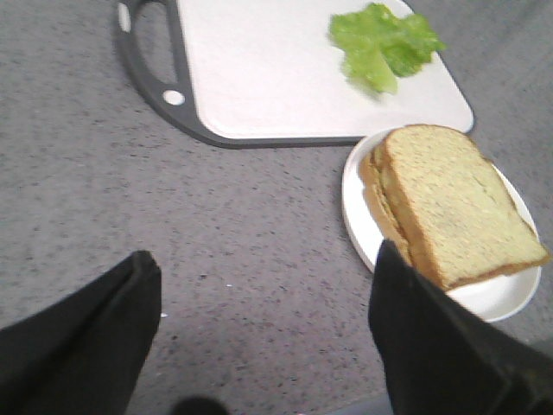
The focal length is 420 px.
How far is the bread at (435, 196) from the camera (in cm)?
32.6
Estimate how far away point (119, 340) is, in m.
0.090
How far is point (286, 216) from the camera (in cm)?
33.0
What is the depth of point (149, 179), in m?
0.311
